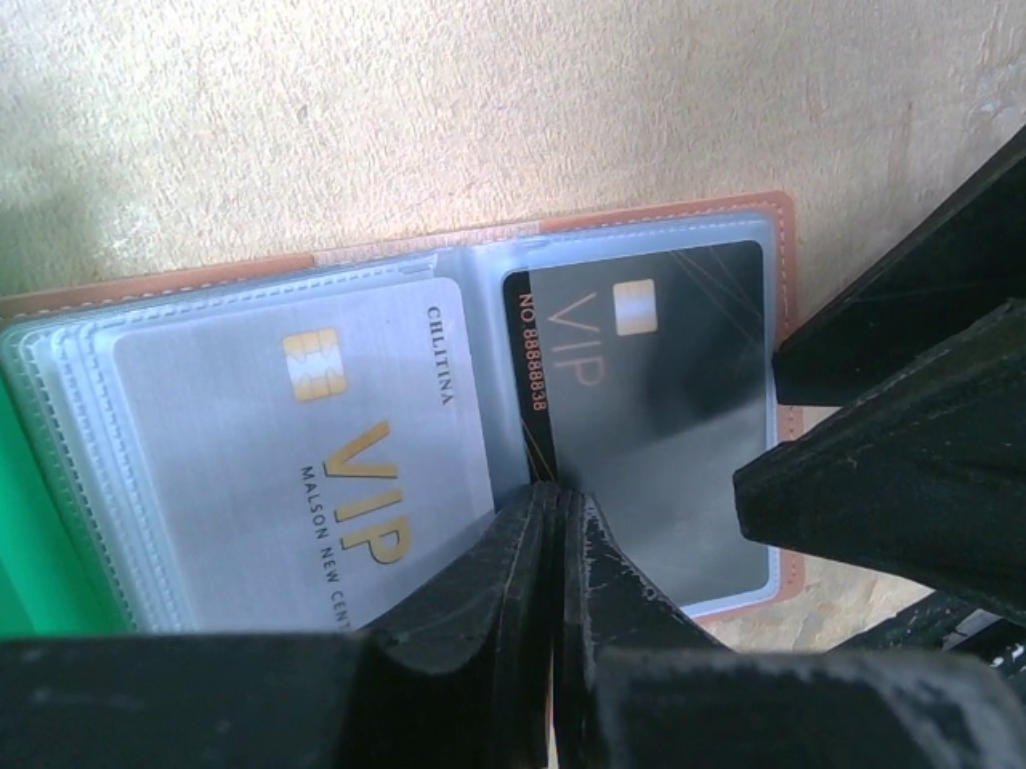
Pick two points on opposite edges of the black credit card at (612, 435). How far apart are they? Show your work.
Physical size ≈ 5.8 cm
Edge pixels: (524, 447), (769, 416)
Size in the image = sqrt((769 - 524)^2 + (447 - 416)^2) = 247 px
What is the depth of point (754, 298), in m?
0.152
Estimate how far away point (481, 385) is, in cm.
13.7
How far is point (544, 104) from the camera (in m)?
0.134
